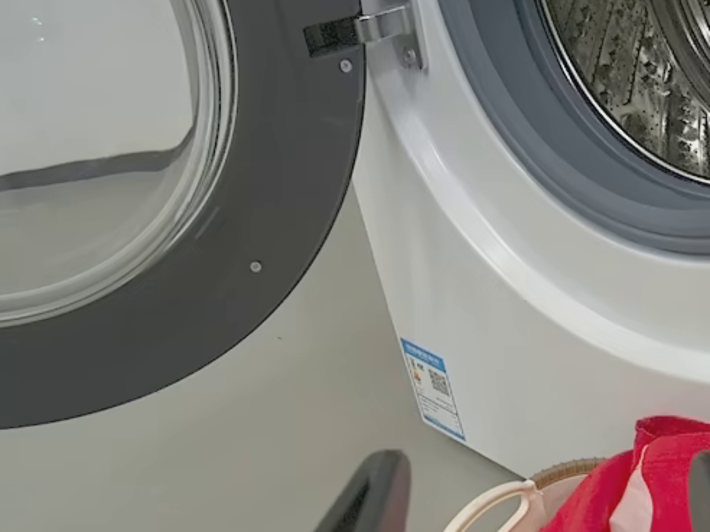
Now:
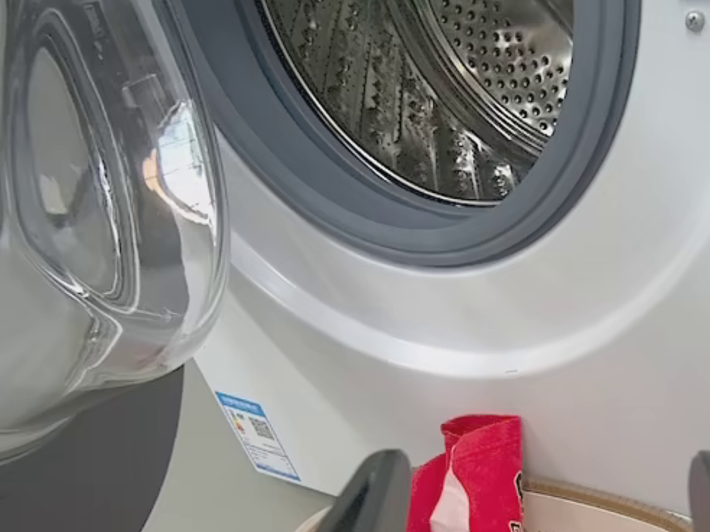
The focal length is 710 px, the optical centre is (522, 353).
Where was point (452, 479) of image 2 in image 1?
[638, 481]
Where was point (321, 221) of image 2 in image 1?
[551, 183]
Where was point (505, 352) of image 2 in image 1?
out of view
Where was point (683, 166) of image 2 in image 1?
out of view
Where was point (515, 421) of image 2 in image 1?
out of view
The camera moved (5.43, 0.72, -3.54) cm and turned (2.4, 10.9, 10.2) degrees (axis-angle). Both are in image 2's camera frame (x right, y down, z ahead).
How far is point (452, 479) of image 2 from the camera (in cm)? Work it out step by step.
In image 1: (638, 481)
Lens distortion: small
Without the rotation = (638, 481) rotated by (-2.4, -10.9, -10.2) degrees = (526, 499)
Disparity in x = 526 - 452 = 74 px
Pixels from centre = 526 - 522 = 4 px
Depth = (focal length * move right - pixels from centre * move ahead) / disparity = (710 * 5.43 - 4 * (-3.54)) / 74 = (3855.3 - (-14.16)) / 74 = 3869.46 / 74 = 52.3 cm
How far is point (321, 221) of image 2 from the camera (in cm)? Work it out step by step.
In image 1: (551, 183)
Lens distortion: small
Without the rotation = (551, 183) rotated by (-2.4, -10.9, -10.2) degrees = (388, 222)
Disparity in x = 388 - 321 = 67 px
Pixels from centre = 388 - 522 = -134 px
Depth = (focal length * move right - pixels from centre * move ahead) / disparity = (710 * 5.43 - (-134) * (-3.54)) / 67 = (3855.3 - 474.36) / 67 = 3380.94 / 67 = 50.5 cm
